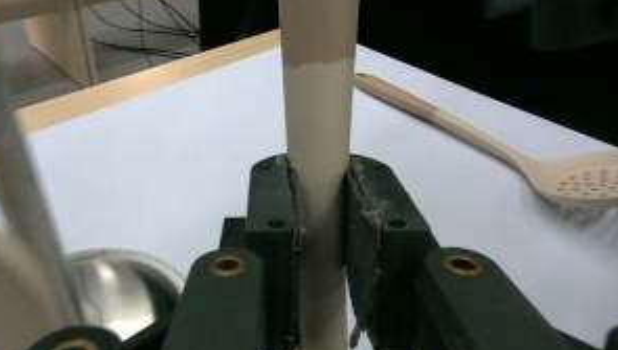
How far from the camera would you say the handle at (317,120) is?
[a] 7.8 cm [b] 14.9 cm
[a]
How far from the camera would you say the surface at (124,55) is?
[a] 183.7 cm [b] 354.1 cm [c] 682.8 cm [d] 95.2 cm
[a]
How far from the camera would you say the surface at (24,183) is?
[a] 8.5 cm [b] 12.2 cm [c] 5.9 cm [d] 17.4 cm
[d]
How far from the camera would you say the surface at (614,279) is?
[a] 64.3 cm [b] 34.5 cm
[b]
How far from the camera would you say the surface at (285,330) is?
[a] 3.6 cm [b] 17.2 cm [c] 7.9 cm
[c]
How far from the camera would you say the surface at (543,206) is?
[a] 73.7 cm [b] 40.5 cm
[b]
